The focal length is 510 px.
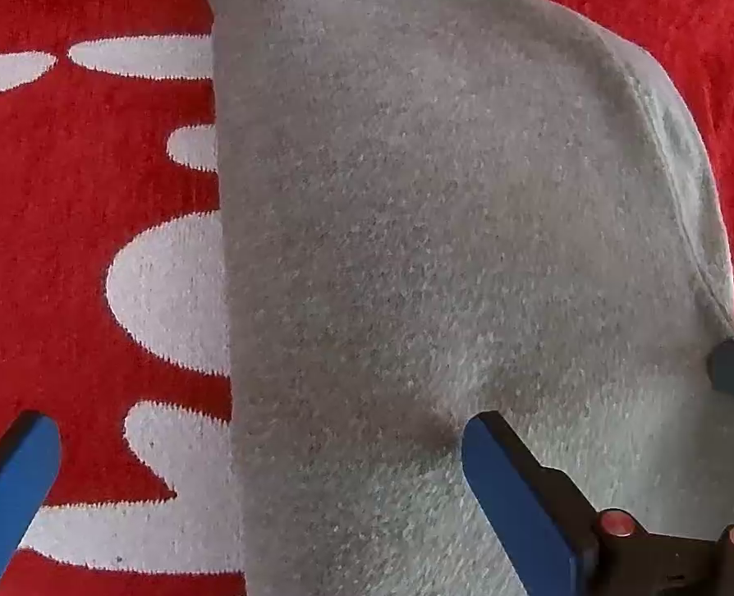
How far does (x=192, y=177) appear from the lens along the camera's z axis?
17.4 cm

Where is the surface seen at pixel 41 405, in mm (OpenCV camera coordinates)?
(-108, 39, 144)

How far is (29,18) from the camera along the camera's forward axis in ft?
0.540

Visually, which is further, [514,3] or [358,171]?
[514,3]

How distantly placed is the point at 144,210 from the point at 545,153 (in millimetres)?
140

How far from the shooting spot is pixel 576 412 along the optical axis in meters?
0.138

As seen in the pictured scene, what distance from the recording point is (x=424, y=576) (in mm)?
116

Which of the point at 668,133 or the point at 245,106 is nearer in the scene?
the point at 245,106

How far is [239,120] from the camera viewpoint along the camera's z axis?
14.0 centimetres

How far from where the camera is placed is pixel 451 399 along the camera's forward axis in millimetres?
127

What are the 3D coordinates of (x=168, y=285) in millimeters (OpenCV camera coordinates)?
(-67, -4, 163)

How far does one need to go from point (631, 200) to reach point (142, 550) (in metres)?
0.207

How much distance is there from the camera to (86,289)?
0.156m

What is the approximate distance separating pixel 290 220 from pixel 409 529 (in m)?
0.084

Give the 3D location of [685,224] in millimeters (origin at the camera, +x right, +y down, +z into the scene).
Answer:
(127, -25, 169)

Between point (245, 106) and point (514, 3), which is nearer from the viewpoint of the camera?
point (245, 106)

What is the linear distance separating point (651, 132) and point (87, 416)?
0.760 feet

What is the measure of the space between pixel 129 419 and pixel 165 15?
0.169 m

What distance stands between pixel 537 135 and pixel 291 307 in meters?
0.098

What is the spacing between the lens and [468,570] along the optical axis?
0.120 meters

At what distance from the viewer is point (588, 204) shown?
155 millimetres
